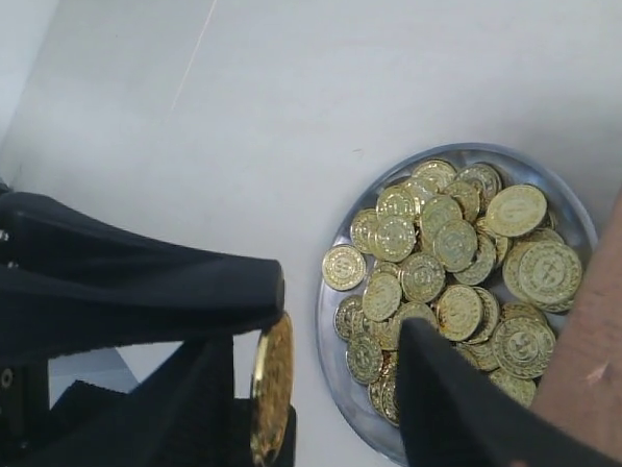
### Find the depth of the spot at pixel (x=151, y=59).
34.9 in

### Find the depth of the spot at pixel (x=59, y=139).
47.0 in

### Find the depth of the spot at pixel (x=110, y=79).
40.6 in

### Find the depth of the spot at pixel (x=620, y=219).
6.7 in

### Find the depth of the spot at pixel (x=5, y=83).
58.7 in

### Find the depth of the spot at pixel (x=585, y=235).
10.6 in

